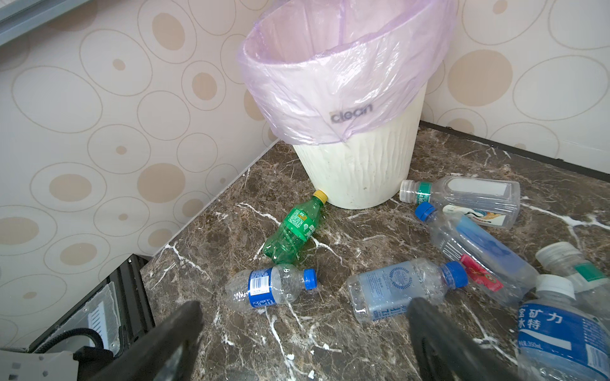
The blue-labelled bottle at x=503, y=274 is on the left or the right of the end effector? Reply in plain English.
Pretty sure it's right.

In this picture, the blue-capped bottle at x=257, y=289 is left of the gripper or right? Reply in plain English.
The blue-capped bottle at x=257, y=289? left.

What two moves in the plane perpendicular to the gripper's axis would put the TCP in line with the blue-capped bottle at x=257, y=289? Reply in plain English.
In gripper coordinates, pointing the fingers straight at the blue-capped bottle at x=257, y=289 calls for a shift of 74 millimetres left and 209 millimetres down.

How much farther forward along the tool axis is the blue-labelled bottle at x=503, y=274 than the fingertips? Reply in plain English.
128 millimetres along the approach axis.

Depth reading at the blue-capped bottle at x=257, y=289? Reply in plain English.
350 millimetres or so.

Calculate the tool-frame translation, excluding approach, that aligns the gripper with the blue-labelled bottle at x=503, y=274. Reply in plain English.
The gripper should go 251 millimetres right and 123 millimetres down.

